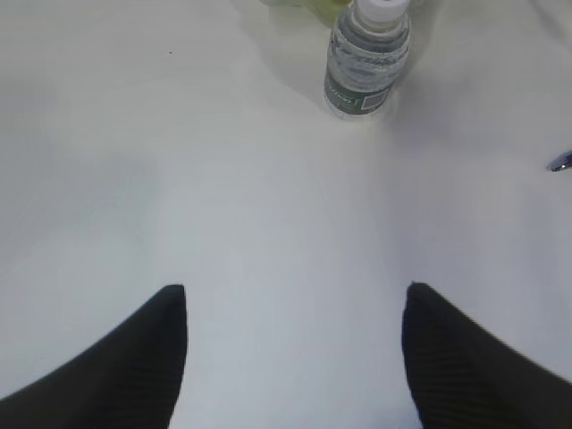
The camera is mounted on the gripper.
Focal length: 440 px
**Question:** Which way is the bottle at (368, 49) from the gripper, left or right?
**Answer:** My answer: right.

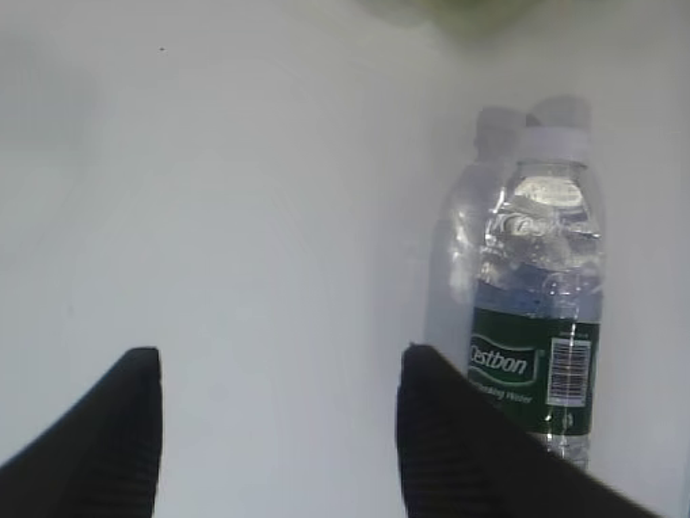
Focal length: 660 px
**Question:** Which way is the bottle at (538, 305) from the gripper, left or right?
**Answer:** My answer: right.

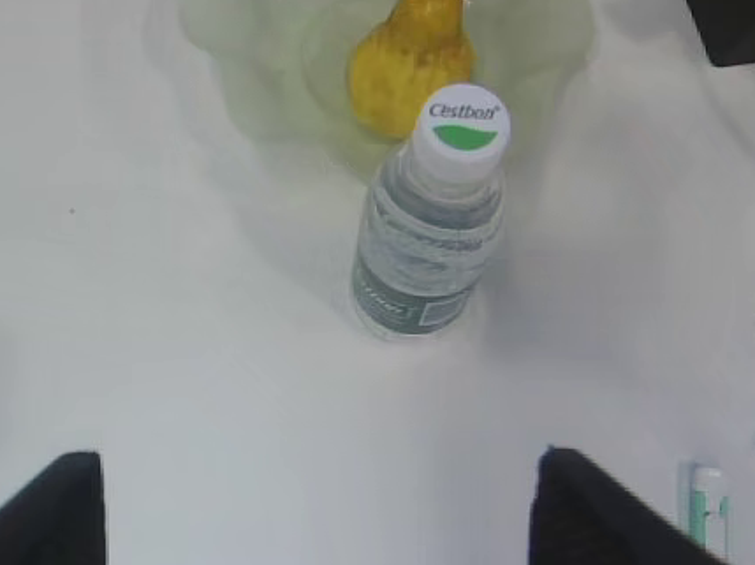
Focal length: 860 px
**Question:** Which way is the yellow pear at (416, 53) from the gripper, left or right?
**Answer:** My answer: right.

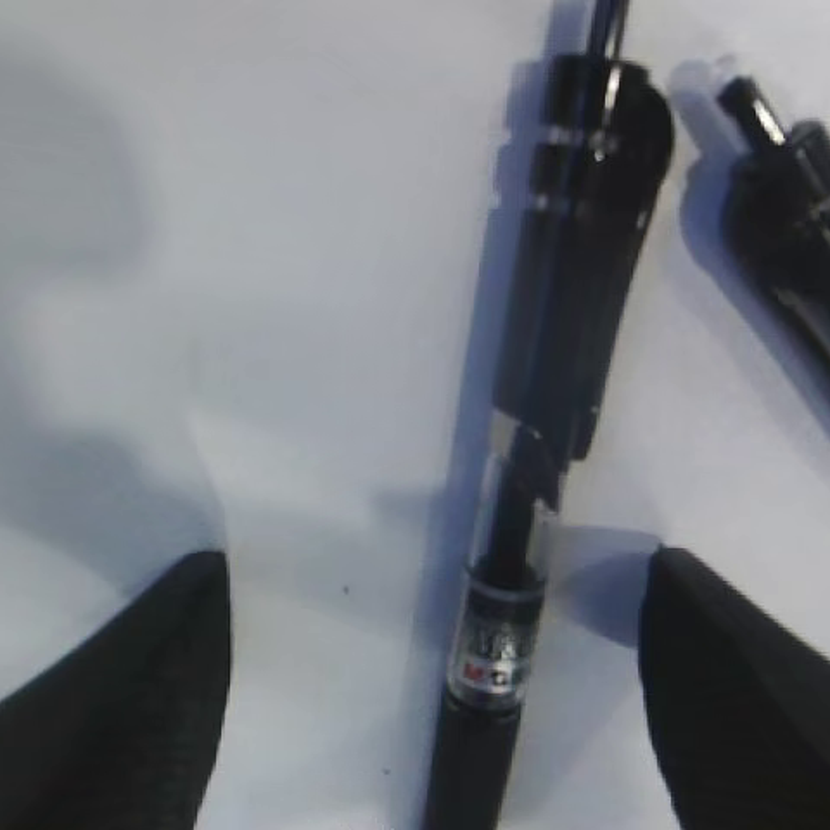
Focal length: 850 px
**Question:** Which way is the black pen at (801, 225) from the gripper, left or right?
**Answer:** My answer: right.

